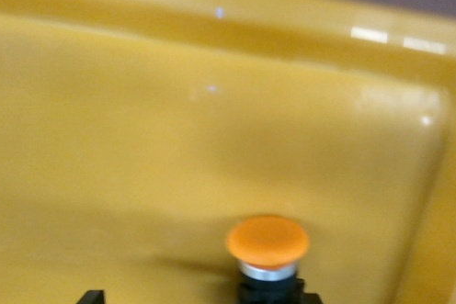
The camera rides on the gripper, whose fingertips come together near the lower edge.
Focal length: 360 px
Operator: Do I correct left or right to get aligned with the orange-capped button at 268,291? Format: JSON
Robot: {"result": "right"}
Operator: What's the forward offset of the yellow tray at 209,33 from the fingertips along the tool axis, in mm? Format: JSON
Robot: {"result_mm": 6}
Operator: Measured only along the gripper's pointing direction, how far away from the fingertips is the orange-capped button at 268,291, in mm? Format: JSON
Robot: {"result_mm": 9}
